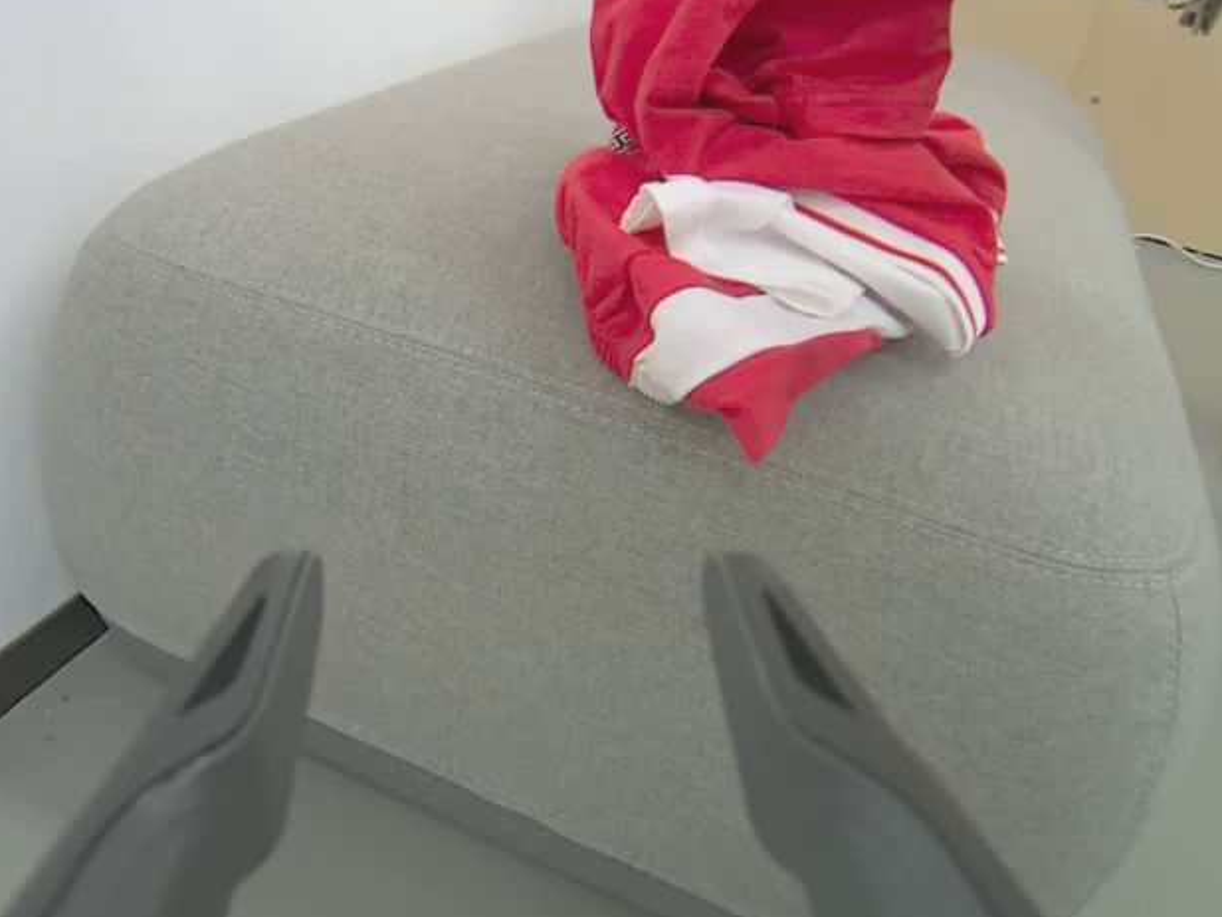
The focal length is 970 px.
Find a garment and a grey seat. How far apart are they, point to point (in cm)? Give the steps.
Garment: pixel (793, 167), depth: about 35.9 cm
Grey seat: pixel (335, 389), depth: about 40.6 cm
Offset in the image plane: about 19.6 cm
Depth offset = 40.6 - 35.9 = 4.7 cm
Total distance = sqrt(offset in the image plane^2 + depth offset^2) = sqrt(19.6^2 + 4.7^2) = 20.2 cm
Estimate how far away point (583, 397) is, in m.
0.379
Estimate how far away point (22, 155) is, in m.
0.459
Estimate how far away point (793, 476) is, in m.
0.358
